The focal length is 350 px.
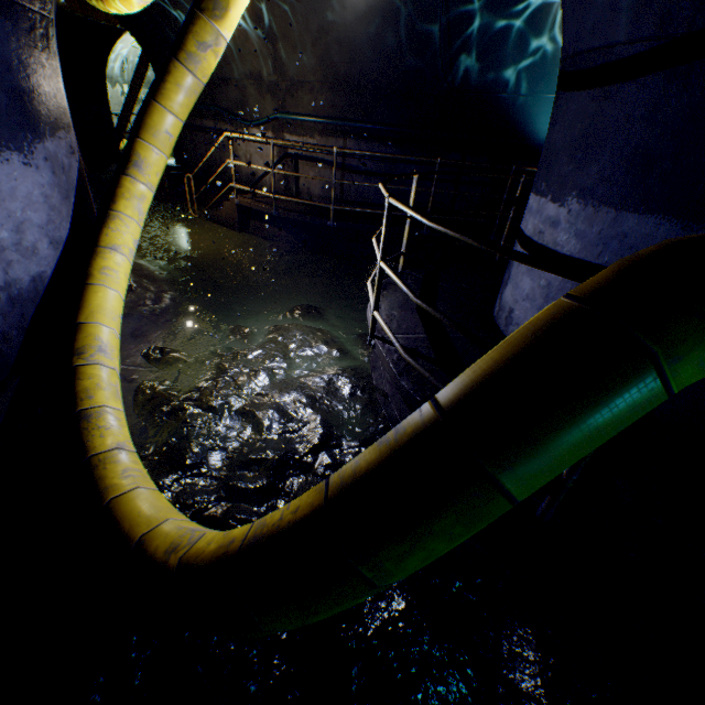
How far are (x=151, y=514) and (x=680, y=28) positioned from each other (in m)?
3.97

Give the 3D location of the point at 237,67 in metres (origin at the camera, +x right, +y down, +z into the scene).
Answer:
(-2.61, -6.46, 8.00)

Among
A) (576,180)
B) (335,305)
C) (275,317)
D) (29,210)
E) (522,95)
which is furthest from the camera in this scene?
(522,95)

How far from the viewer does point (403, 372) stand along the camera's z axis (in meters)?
2.90

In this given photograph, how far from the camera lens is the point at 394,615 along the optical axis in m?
2.01

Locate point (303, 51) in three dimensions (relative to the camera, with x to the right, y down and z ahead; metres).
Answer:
(-0.93, -5.74, 6.71)

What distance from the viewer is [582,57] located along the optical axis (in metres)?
2.50

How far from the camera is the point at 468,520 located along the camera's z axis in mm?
1013

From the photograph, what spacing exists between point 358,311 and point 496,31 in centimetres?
536

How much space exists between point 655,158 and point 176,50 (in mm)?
4475

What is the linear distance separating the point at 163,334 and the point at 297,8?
611cm

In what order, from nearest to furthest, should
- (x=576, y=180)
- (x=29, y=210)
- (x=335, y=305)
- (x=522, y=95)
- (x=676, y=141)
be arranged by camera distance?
1. (x=676, y=141)
2. (x=576, y=180)
3. (x=29, y=210)
4. (x=335, y=305)
5. (x=522, y=95)

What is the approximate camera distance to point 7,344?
287cm

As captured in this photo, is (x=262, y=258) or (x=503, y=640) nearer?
(x=503, y=640)

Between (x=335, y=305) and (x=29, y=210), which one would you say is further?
(x=335, y=305)

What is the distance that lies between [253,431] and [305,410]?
1.71 feet

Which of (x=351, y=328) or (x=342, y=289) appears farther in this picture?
(x=342, y=289)

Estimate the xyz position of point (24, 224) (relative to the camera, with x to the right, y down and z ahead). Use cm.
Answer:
(-285, -112, 306)

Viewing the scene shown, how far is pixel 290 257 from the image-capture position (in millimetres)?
7293

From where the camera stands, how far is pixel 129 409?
336 centimetres

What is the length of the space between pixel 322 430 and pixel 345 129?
6.73 meters

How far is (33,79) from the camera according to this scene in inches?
122

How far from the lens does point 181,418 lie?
10.8ft
